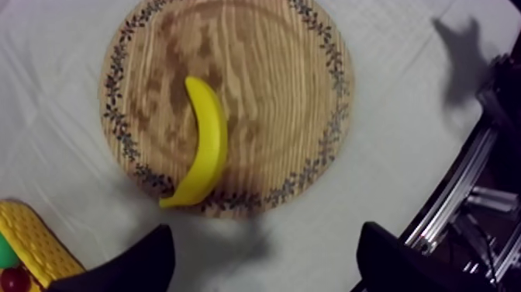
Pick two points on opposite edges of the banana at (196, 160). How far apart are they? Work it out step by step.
True size ~ 14.2 cm
Edge pixels: (187, 205), (212, 90)
Apparent size = sqrt((212 - 187)**2 + (205 - 90)**2) = 118 px
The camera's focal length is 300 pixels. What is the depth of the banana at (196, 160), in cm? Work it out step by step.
Distance from the camera = focal length * true size / apparent size = 300 * 14.2 / 118 = 36.1 cm
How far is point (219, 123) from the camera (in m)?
0.348
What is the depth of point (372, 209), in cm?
37.3
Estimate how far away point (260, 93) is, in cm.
36.8
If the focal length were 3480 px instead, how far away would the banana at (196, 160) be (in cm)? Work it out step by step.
Distance from the camera = focal length * true size / apparent size = 3480 * 14.2 / 118 = 418.8 cm
